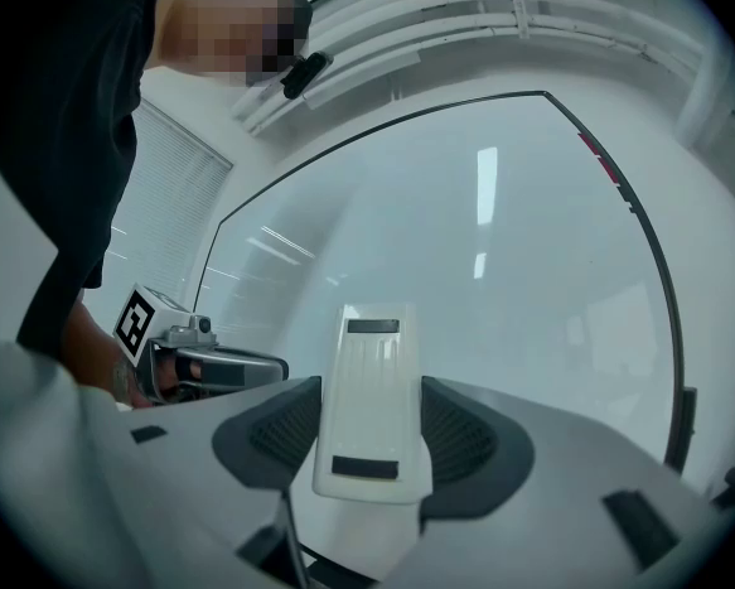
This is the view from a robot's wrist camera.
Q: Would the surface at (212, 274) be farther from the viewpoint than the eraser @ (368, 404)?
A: Yes
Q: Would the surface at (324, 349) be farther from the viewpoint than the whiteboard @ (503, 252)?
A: Yes
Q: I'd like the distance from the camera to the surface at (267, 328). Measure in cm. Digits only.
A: 34.6
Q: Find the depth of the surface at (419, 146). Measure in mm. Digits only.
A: 292
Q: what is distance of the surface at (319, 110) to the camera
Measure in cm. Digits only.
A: 123.2
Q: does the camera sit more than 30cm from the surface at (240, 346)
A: Yes
